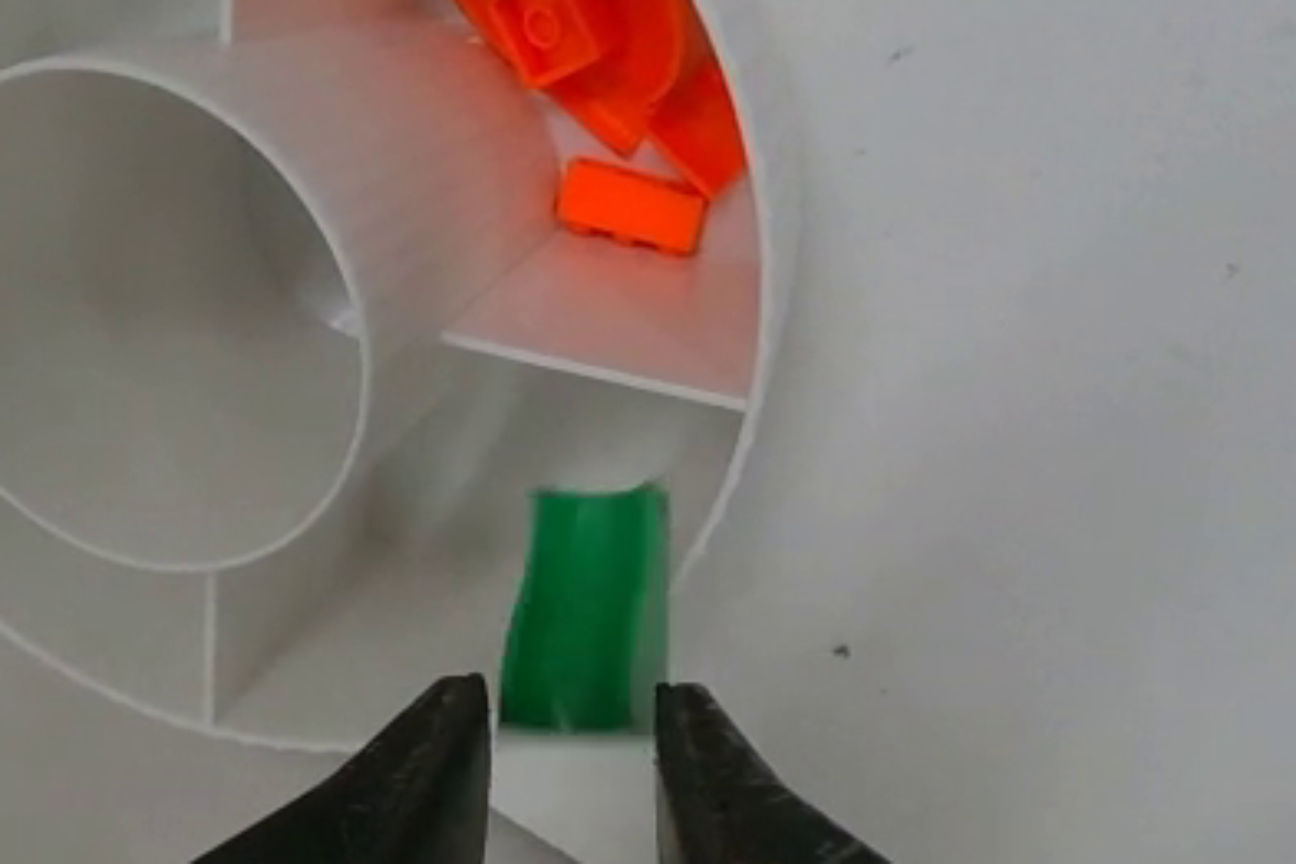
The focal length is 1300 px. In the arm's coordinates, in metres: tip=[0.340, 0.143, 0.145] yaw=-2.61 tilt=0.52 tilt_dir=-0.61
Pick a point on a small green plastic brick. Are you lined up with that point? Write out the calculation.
Small green plastic brick: pixel (585, 657)
Going straight down, the gripper lands at: (562, 709)
Gap right in the image ≈ 0.002 m
Gap up in the image ≈ 0.006 m
Image right, in the arm's axes = (cos(yaw), sin(yaw)) = (cos(-2.61), sin(-2.61)) = (-0.862, -0.507)
Image up, in the arm's axes = (-sin(yaw), cos(yaw)) = (0.507, -0.862)
Move = gap right · image right + gap up · image up = 0.002 · (-0.862, -0.507) + 0.006 · (0.507, -0.862) = (0.001, -0.006) m
New position = tip + move = (0.340, 0.143) + (0.001, -0.006) = (0.341, 0.137) m
Distance to move = √(0.001² + (-0.006)²) = 0.006 m
Lined up (within 0.02 m)? 0.006 < 0.02, so yes
